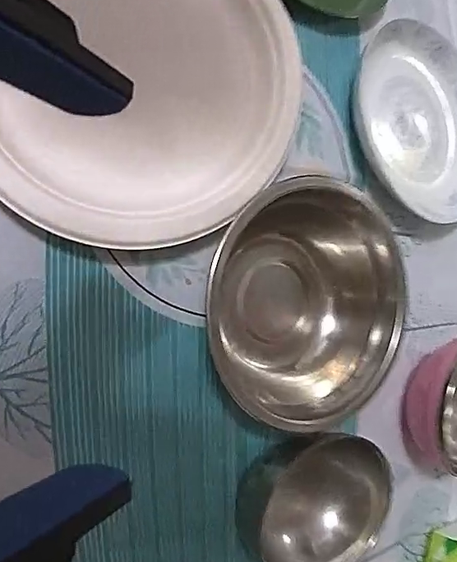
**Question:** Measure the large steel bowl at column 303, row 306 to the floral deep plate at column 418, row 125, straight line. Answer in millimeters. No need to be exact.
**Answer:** ~199 mm

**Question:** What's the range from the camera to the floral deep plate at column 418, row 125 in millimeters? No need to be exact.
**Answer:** ~400 mm

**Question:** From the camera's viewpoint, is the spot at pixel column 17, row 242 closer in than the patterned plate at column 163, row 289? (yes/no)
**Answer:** Yes

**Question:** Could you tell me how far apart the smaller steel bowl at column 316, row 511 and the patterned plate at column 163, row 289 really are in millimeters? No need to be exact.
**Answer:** ~182 mm

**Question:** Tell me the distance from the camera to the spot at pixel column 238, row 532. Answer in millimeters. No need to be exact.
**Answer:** ~313 mm

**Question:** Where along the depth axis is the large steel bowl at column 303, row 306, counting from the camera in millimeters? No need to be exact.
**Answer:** ~343 mm

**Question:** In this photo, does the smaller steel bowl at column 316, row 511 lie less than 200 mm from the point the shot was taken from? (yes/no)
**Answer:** No

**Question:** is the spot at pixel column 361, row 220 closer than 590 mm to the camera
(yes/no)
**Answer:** Yes

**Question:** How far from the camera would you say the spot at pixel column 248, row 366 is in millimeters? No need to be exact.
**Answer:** ~312 mm

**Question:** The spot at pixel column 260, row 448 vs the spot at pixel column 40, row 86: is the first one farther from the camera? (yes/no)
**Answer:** Yes

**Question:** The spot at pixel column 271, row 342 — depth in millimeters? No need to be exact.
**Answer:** ~330 mm

